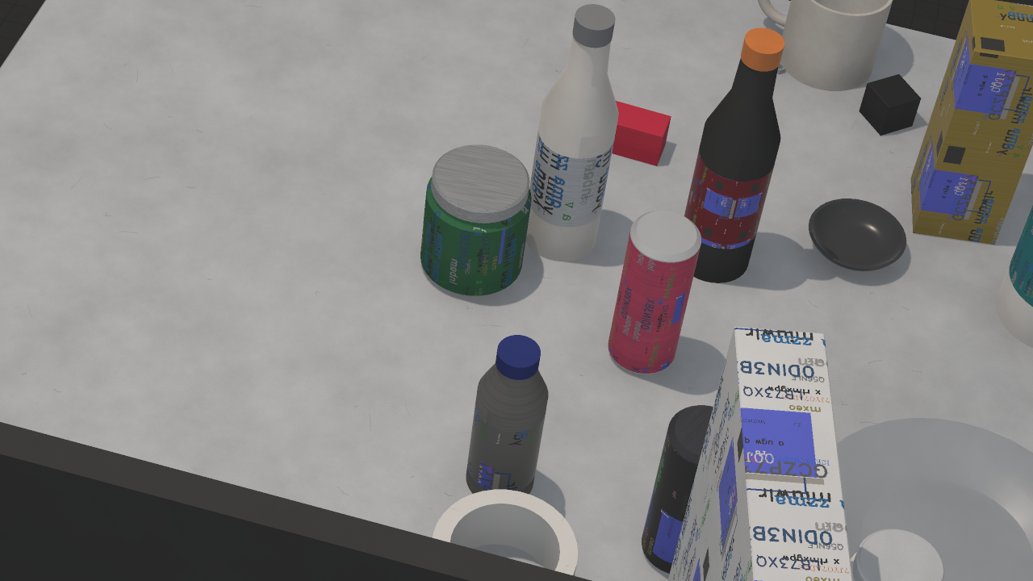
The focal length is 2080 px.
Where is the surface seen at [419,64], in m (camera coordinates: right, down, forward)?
(-0.086, -0.200, 1.835)

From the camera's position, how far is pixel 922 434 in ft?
5.172

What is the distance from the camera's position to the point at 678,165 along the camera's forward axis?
177.8 centimetres

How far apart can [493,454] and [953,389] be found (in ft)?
1.302

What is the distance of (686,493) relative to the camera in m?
1.413

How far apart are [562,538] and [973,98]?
1.649 ft

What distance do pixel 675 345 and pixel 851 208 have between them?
24.1cm

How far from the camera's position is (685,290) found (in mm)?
1550

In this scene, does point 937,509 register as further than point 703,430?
Yes

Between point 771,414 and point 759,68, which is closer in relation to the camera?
point 771,414

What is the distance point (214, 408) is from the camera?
154.6 centimetres

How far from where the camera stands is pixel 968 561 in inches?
59.58

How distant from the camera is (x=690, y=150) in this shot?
1.793m

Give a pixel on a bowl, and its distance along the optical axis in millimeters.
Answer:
(857, 234), 1736 millimeters

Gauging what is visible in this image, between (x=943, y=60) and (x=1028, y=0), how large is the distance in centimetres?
138.5

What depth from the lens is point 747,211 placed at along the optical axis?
64.21 inches

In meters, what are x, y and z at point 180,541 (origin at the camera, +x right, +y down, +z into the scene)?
(-0.179, 0.134, 1.108)

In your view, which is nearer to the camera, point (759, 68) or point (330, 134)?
point (759, 68)
